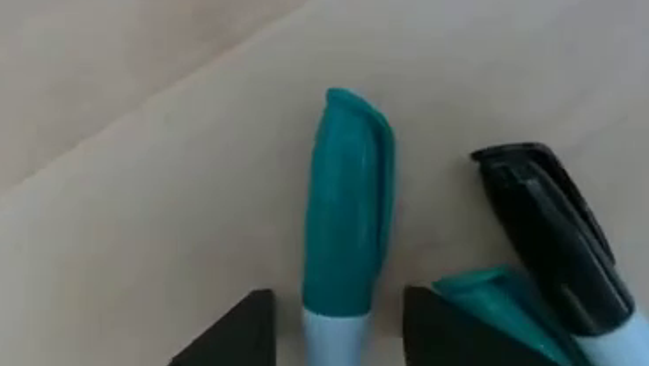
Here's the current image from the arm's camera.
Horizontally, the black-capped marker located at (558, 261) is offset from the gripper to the right.
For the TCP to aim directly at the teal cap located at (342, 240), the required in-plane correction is 1 millimetre to the right and 17 millimetres up.
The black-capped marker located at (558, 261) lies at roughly 96 millimetres from the camera.
